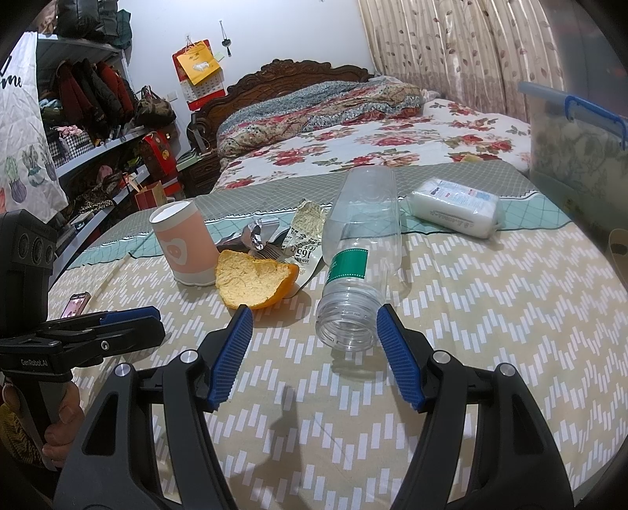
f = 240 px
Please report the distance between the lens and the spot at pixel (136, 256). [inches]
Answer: 13.1 inches from the camera.
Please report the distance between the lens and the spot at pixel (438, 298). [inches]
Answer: 6.6 inches from the camera.
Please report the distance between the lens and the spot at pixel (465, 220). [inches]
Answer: 8.2 inches from the camera.
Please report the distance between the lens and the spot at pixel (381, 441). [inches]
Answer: 3.9 inches from the camera.
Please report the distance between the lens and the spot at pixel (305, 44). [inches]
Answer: 63.6 inches from the camera.
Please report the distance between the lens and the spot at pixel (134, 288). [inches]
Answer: 10.3 inches from the camera.
